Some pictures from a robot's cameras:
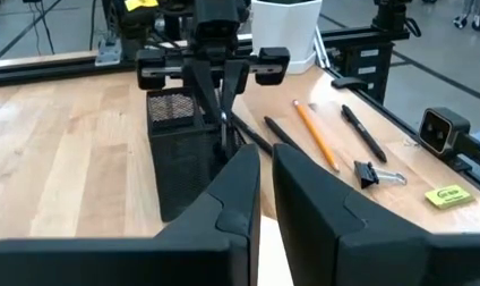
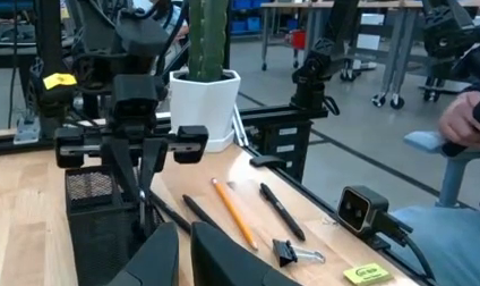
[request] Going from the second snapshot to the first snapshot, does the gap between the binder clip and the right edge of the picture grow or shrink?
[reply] Shrink.
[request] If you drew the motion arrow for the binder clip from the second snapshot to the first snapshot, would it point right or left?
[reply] Right.
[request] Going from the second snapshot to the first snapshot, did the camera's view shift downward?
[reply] Yes.
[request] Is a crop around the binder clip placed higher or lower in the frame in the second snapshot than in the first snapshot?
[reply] Lower.
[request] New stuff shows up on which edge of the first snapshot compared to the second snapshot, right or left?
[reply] Left.
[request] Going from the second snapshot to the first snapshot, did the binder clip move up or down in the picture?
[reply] Up.
